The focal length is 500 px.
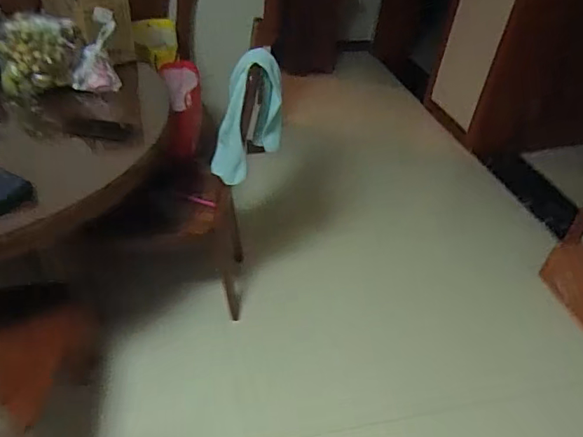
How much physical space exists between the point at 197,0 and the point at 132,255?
1263mm

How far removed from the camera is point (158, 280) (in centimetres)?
180.7

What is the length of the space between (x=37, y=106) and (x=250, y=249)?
1.051 metres

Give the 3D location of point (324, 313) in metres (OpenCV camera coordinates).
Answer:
(0.139, 0.412, 2.181)

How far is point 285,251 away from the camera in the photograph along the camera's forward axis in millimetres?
2200

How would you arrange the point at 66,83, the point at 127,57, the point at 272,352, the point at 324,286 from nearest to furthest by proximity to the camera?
1. the point at 66,83
2. the point at 127,57
3. the point at 272,352
4. the point at 324,286

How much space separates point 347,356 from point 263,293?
517 millimetres

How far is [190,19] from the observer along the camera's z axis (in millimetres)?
2296

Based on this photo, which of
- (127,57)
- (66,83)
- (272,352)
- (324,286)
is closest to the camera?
(66,83)

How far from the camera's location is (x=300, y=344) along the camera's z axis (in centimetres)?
206.2

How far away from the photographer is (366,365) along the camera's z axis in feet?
7.444

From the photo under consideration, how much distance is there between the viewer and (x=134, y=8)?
7.222ft

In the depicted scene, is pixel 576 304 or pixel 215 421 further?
pixel 576 304

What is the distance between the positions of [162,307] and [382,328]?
104.8 cm

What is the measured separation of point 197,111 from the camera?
199.9 cm

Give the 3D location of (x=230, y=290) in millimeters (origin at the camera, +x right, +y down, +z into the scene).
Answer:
(-228, 269, 1840)

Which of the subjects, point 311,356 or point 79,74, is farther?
point 311,356

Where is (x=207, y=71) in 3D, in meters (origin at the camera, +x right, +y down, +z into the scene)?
(-0.404, -0.707, 2.390)

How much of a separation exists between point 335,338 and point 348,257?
0.373 m

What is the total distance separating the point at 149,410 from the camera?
175.9cm

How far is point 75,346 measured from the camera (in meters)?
1.652

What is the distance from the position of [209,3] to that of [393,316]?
5.504ft

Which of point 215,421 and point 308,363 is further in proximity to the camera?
point 308,363
